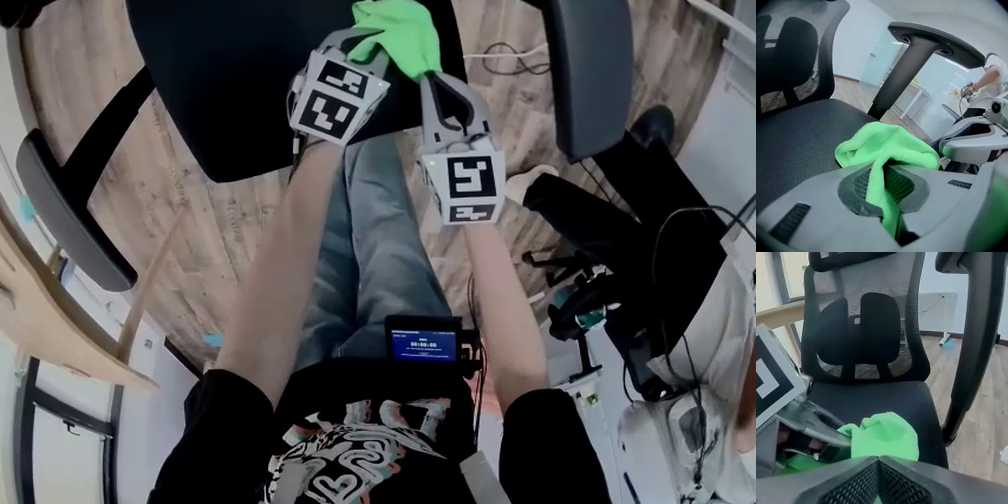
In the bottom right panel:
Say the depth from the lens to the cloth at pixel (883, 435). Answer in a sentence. In this image, the depth of the cloth at pixel (883, 435) is roughly 0.174 meters.
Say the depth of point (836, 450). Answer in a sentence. In this image, the depth of point (836, 450) is roughly 0.131 meters.
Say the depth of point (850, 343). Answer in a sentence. In this image, the depth of point (850, 343) is roughly 0.476 meters.
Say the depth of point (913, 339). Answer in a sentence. In this image, the depth of point (913, 339) is roughly 0.408 meters.
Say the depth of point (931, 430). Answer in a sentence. In this image, the depth of point (931, 430) is roughly 0.211 meters.
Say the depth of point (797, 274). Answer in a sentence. In this image, the depth of point (797, 274) is roughly 1.347 meters.
